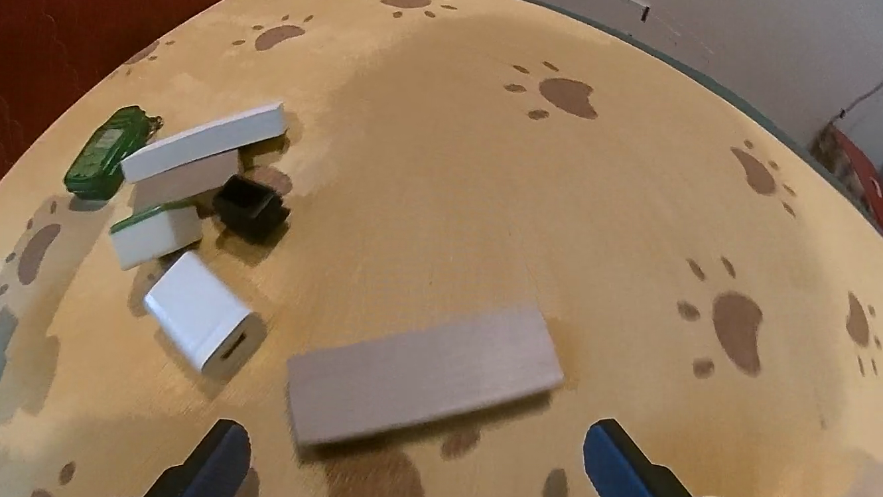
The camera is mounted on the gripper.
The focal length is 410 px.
If you edit the photo so the white charger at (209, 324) and the wooden block at (411, 377) trade places, would the white charger then be on the left or right of the wooden block at (411, 377)?
Right.
Coming at the wooden block at (411, 377) from the same side as the white charger: is that the left or right in the camera image?
Left.
